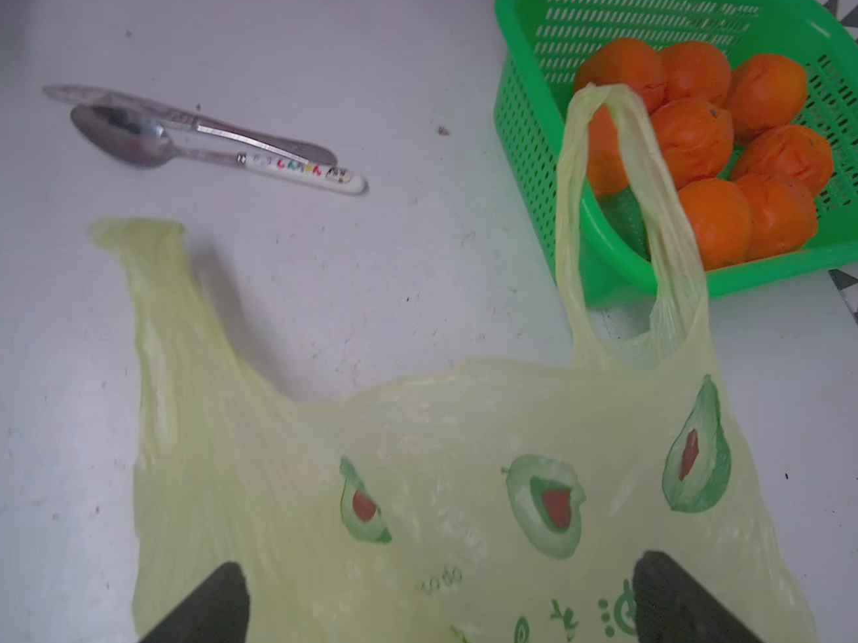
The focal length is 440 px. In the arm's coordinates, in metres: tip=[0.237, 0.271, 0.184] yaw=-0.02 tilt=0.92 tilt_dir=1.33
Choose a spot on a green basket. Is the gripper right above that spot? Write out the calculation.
Green basket: at (571, 2)
Spot straight below the gripper: (327, 555)
Gap right in the picture ≈ 0.149 m
Gap up in the picture ≈ 0.380 m
Picture right, in the arm's axes = (cos(yaw), sin(yaw)) = (cos(-0.02), sin(-0.02)) = (1.000, -0.020)
Picture up, in the arm's axes = (-sin(yaw), cos(yaw)) = (0.020, 1.000)
Move = gap right · picture right + gap up · picture up = 0.149 · (1.000, -0.020) + 0.380 · (0.020, 1.000) = (0.157, 0.377) m
Goal = tip + move = (0.237, 0.271) + (0.157, 0.377) = (0.394, 0.648) m
Distance to move = √(0.157² + 0.377²) = 0.408 m
Lined up (within 0.02 m)? 0.408 ≥ 0.02, so no
